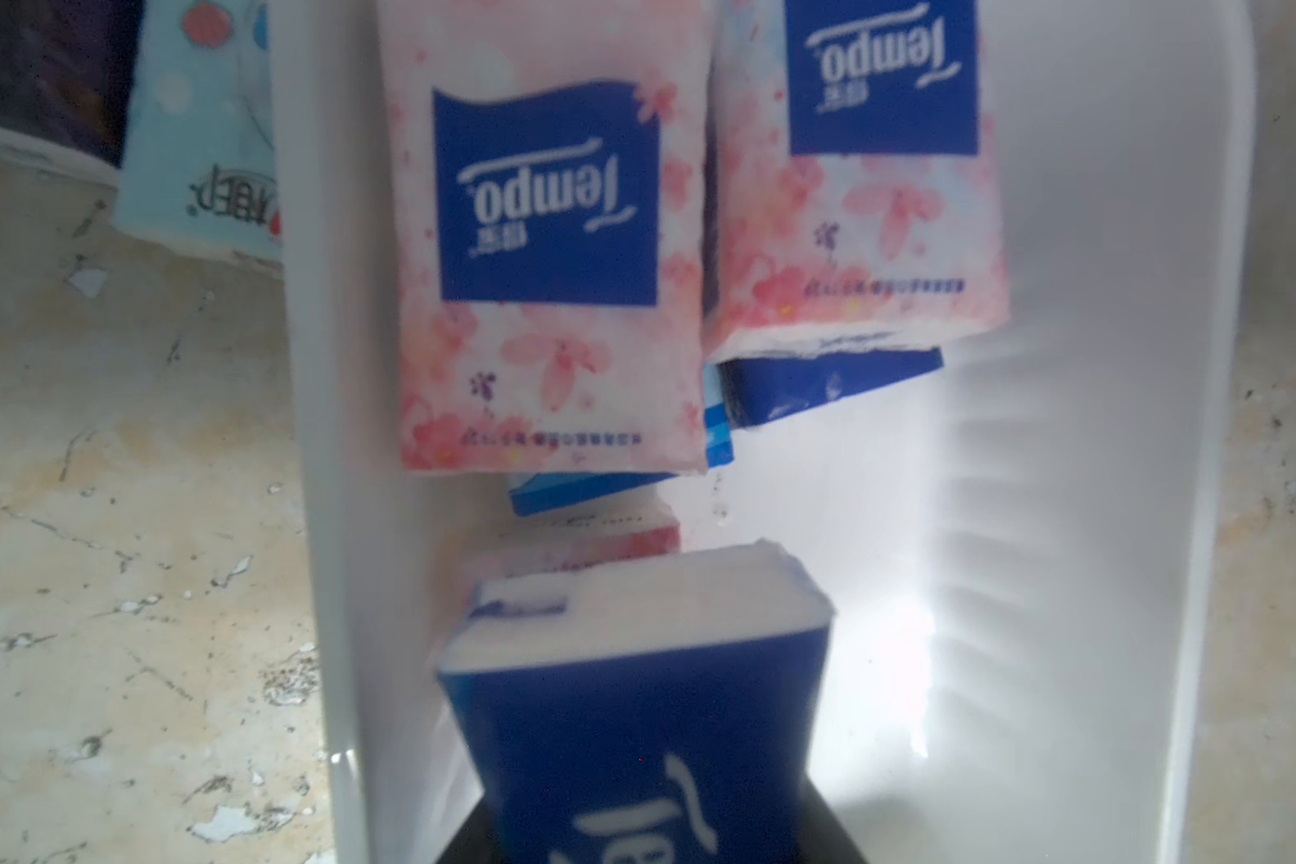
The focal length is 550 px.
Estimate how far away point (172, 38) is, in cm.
10.3
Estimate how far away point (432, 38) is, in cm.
7.7
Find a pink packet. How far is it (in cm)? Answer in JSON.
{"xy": [544, 89], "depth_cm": 8.1}
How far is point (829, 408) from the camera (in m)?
0.159
